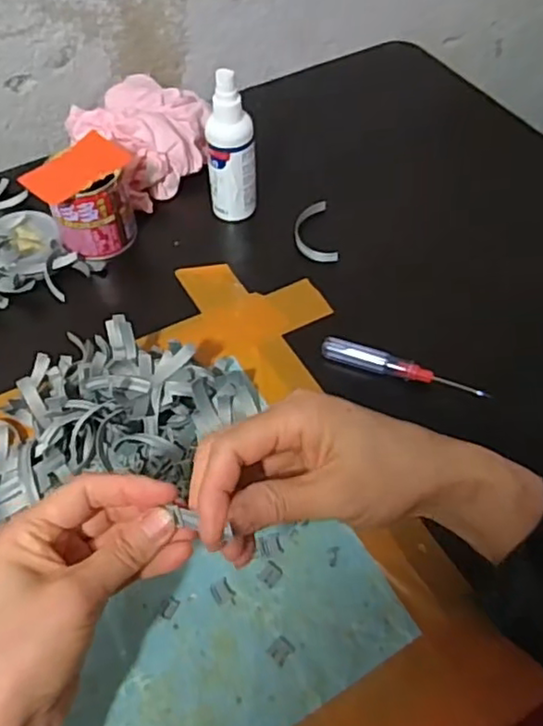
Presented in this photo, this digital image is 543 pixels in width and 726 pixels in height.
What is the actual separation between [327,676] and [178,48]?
566 millimetres

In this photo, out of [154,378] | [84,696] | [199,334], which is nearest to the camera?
[84,696]

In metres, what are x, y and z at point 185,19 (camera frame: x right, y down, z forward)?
(-0.083, -0.329, 0.605)

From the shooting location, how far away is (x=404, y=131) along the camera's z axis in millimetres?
735

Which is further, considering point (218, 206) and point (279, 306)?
point (218, 206)

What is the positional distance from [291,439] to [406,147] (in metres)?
0.537

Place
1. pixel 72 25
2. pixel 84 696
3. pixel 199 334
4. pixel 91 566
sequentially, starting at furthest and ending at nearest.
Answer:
pixel 72 25
pixel 199 334
pixel 84 696
pixel 91 566

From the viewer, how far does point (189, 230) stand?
591mm

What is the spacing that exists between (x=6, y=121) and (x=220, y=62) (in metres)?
0.224

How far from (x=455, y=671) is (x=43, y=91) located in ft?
1.890

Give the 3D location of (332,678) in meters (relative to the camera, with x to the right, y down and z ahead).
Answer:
(0.034, 0.175, 0.352)

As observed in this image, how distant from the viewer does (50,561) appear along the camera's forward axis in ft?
0.957

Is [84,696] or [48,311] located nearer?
[84,696]

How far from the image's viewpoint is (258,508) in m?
0.297

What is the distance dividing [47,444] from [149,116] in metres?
0.313

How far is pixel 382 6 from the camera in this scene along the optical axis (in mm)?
715

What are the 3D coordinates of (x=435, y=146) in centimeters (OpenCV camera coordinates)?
(18.3, -24.2, 71.4)

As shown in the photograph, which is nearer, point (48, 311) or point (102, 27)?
point (48, 311)

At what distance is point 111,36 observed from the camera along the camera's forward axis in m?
0.580

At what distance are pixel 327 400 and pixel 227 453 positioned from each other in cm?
5.6

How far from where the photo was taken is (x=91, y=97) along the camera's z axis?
60.8 centimetres

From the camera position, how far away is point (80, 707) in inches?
13.35

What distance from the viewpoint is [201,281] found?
0.524m
